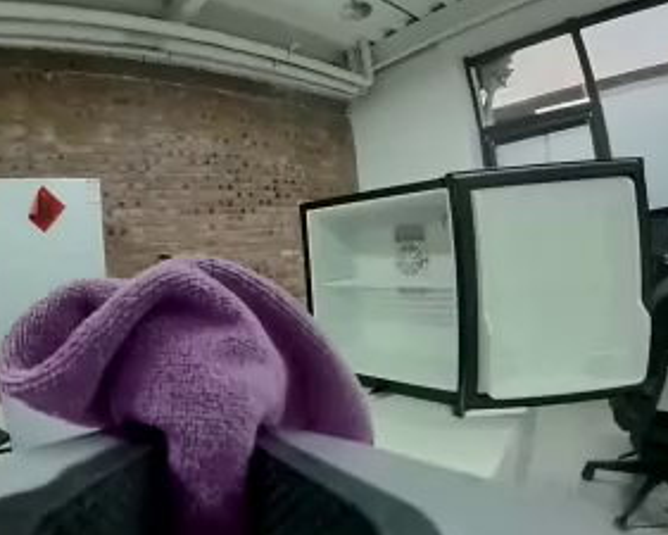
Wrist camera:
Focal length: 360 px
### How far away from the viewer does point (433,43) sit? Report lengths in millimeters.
2714

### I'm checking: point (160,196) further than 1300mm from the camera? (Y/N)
Y

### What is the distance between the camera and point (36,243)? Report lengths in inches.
41.4

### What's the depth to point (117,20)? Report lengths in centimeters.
142.3

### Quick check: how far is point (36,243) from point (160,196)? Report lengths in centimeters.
101.9

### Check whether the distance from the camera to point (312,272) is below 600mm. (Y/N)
N

